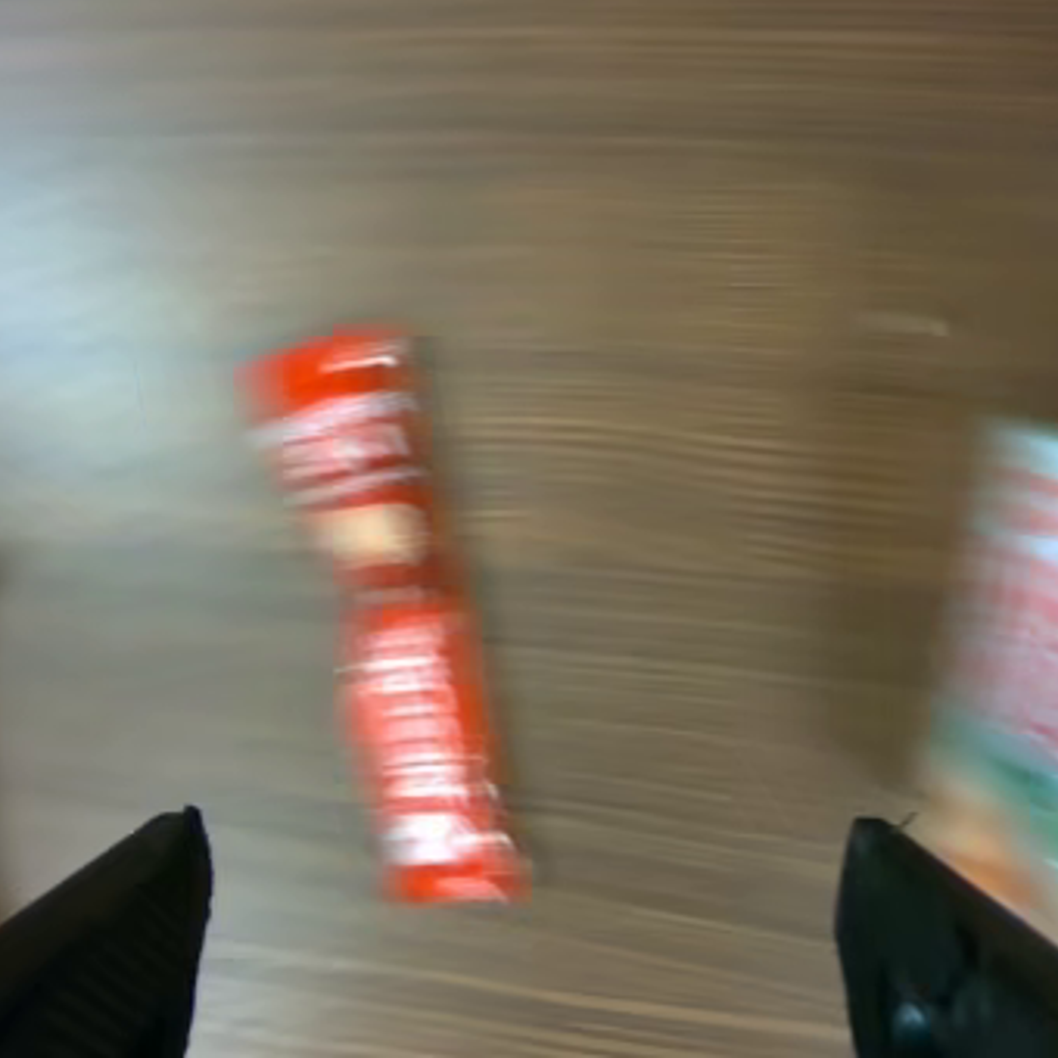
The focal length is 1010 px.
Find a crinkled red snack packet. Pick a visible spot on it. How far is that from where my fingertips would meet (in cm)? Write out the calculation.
Where the fingertips would meet: pixel (520, 866), depth ≈ 9.5 cm
Crinkled red snack packet: pixel (340, 437), depth ≈ 27.4 cm
Forward = object depth - fingertip depth = 27.4 - 9.5 = 17.9 cm
Right of the fingertips ≈ -4.9 cm
Down from the fingertips ≈ -5.1 cm
Straight-line distance = sqrt(forward^2 + right^2 + down^2) = sqrt(17.9^2 + (-4.9)^2 + (-5.1)^2) = 19.2 cm
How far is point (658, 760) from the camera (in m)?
0.266
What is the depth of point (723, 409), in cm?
25.6
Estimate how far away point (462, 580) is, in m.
0.271
